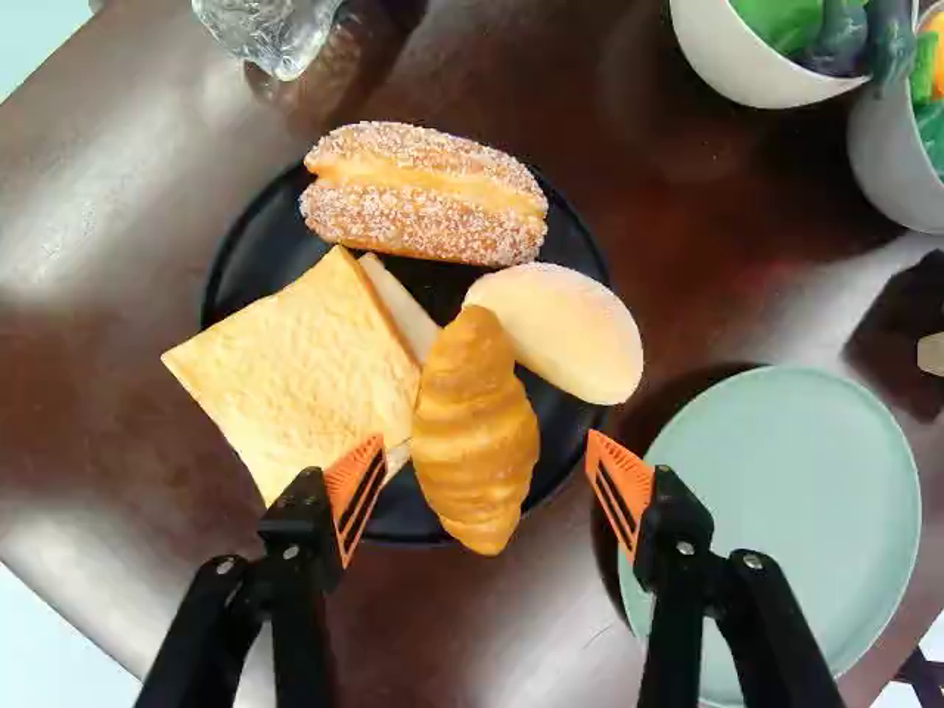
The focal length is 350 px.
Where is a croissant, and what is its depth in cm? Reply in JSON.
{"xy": [477, 443], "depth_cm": 16.6}
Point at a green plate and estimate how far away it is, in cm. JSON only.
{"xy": [798, 460], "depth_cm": 26.2}
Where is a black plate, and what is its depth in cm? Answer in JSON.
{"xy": [270, 247], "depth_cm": 21.2}
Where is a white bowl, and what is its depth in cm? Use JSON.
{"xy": [735, 62], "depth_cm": 21.4}
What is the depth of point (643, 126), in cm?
25.2
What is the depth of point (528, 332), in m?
0.190
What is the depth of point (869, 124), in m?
0.236
